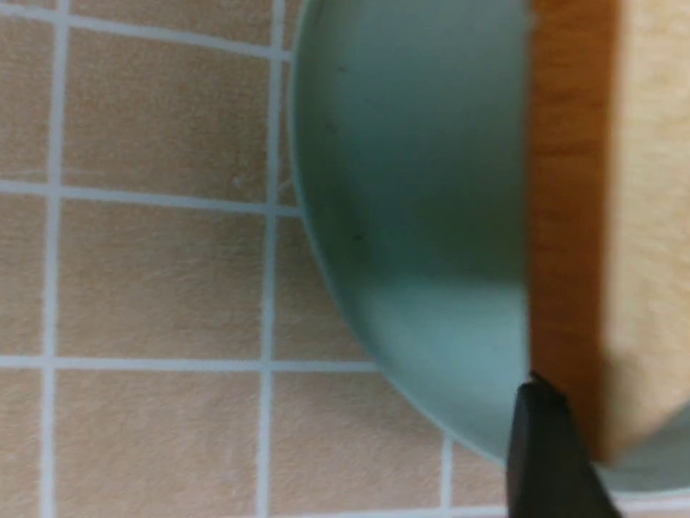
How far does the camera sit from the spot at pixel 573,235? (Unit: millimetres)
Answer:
109 mm or so.
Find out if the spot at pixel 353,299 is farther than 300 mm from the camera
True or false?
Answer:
false
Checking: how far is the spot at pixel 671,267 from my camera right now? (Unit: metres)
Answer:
0.114 m or so.
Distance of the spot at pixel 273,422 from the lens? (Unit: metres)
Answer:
The camera is 0.163 m from the spot at pixel 273,422.
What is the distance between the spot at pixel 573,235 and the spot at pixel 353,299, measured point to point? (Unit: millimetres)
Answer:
Best guess: 66 mm.
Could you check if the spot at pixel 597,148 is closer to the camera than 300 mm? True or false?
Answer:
true
